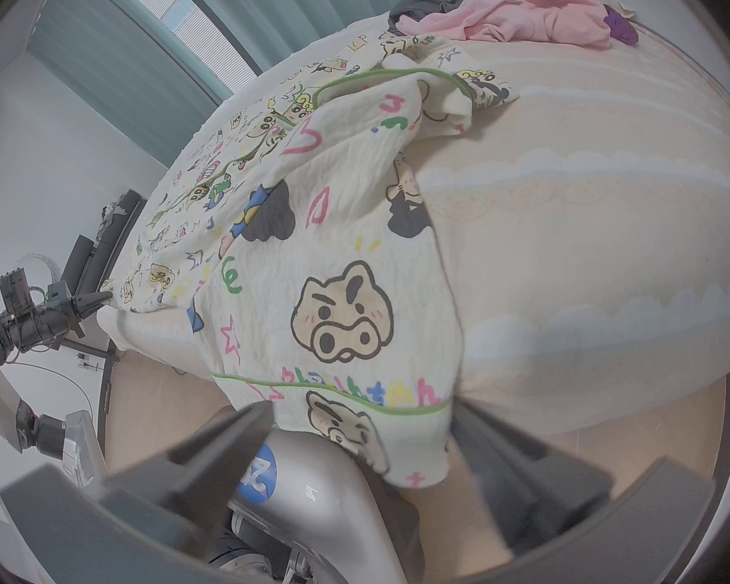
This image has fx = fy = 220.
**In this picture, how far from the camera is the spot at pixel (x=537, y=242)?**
Roughly 7.3 centimetres

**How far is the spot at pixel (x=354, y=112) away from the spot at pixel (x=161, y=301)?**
Roughly 22.2 centimetres

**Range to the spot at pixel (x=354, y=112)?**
Roughly 9.3 centimetres

